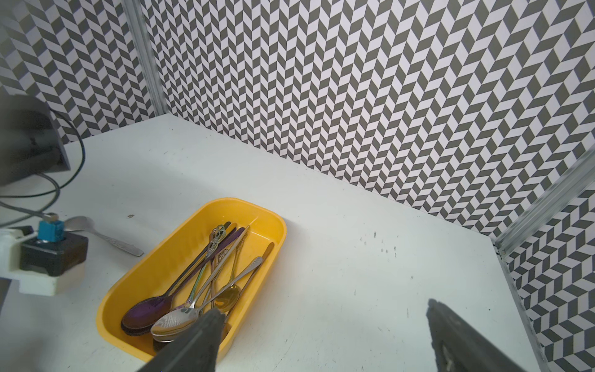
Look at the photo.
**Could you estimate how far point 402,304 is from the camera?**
About 39.2 cm

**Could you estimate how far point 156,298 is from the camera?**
About 30.2 cm

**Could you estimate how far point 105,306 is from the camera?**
About 25.0 cm

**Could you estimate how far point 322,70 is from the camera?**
About 51.9 cm

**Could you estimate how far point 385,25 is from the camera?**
About 43.6 cm

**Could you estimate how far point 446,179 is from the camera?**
About 55.0 cm

